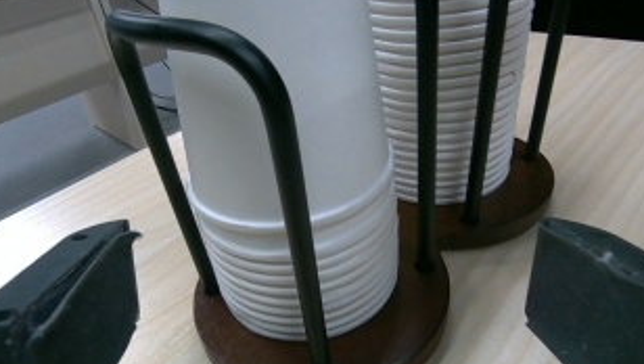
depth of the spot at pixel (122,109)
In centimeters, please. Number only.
158.7

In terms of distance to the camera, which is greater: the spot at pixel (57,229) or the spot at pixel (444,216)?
spot at pixel (57,229)

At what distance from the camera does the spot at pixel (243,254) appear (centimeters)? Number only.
14.5

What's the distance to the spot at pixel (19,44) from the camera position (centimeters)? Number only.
124.7

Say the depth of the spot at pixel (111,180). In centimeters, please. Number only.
30.6

